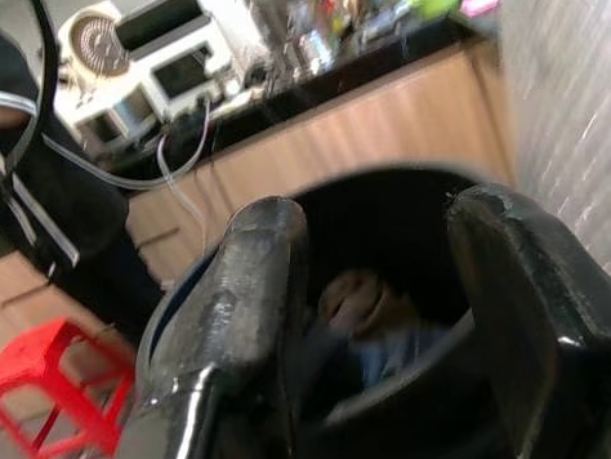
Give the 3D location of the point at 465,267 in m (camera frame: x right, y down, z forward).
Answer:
(0.029, 0.007, 0.092)

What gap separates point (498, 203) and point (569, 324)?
25mm

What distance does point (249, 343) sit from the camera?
0.196ft

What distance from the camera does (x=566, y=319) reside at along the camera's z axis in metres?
0.059

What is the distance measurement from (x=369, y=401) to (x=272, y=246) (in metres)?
0.191

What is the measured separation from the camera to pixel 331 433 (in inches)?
9.77

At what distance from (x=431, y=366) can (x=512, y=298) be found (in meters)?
0.181

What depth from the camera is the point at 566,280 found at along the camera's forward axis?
0.063 metres

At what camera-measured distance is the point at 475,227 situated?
0.083 meters

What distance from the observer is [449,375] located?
246 millimetres

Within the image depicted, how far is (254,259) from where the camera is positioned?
0.069 m

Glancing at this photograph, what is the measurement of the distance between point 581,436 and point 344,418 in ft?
0.639

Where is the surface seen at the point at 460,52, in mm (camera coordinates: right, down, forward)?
(304, -346, 992)

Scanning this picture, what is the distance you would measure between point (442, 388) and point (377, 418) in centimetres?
3.5

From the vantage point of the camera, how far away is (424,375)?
240 mm

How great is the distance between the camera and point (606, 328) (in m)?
0.058

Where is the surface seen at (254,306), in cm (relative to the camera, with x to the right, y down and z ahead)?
(-0.6, 0.9, 6.3)

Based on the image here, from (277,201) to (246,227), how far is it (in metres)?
0.010
